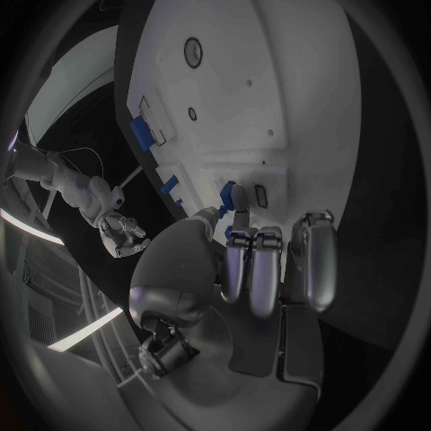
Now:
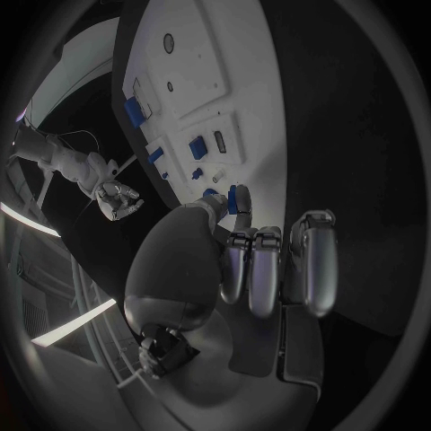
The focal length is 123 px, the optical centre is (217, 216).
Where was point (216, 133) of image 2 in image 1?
[258, 187]
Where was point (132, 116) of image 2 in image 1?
[140, 139]
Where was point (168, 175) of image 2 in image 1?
[182, 202]
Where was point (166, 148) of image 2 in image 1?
[182, 178]
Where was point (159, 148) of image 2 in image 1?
[173, 177]
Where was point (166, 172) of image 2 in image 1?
[180, 199]
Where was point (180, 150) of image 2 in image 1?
[200, 183]
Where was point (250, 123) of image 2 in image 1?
[305, 186]
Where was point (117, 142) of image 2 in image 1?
[122, 153]
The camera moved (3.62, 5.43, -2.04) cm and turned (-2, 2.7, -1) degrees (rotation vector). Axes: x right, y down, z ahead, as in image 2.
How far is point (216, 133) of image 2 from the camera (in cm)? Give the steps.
Same point in image 1: (258, 187)
Lens distortion: too large to triangulate
Depth ≈ 13.5 cm
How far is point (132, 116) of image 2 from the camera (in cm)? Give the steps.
Same point in image 1: (140, 139)
Lens distortion: too large to triangulate
Depth ≈ 21.4 cm
